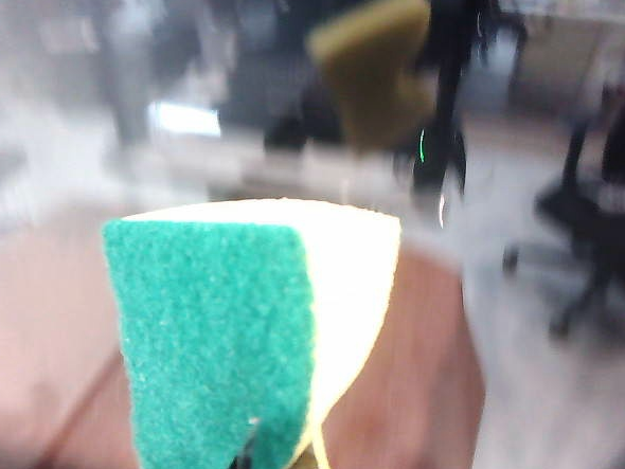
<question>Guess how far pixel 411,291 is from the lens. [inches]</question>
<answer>Close to 30.3 in.</answer>
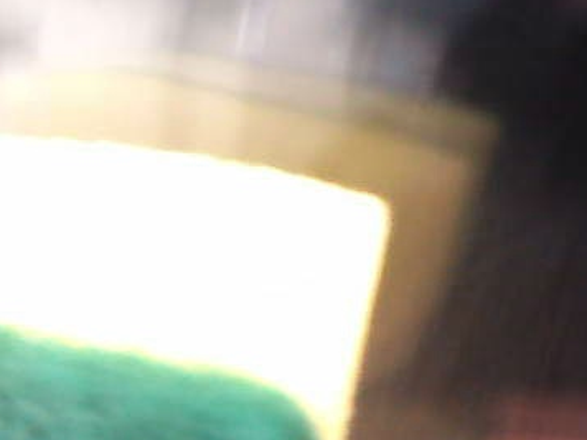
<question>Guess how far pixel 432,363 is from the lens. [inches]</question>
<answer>Close to 19.8 in.</answer>
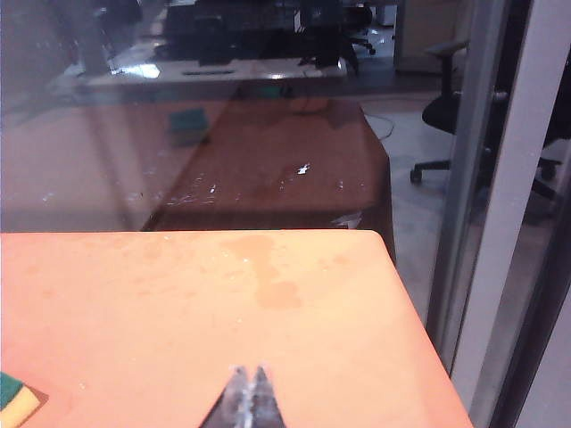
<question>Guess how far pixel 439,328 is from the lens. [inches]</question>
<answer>Close to 25.6 in.</answer>
